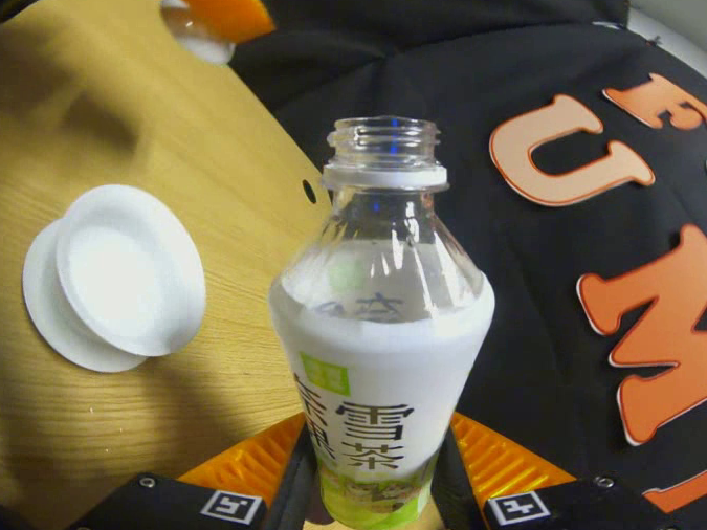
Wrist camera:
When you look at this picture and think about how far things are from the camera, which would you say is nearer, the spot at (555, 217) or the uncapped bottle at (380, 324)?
the uncapped bottle at (380, 324)
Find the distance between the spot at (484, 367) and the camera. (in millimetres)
493 millimetres
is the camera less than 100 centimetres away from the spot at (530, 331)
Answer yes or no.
yes
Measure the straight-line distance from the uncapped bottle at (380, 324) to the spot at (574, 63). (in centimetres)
101.3 centimetres
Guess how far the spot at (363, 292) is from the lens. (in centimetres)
7.1 centimetres
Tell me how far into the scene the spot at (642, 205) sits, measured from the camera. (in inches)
17.2 inches
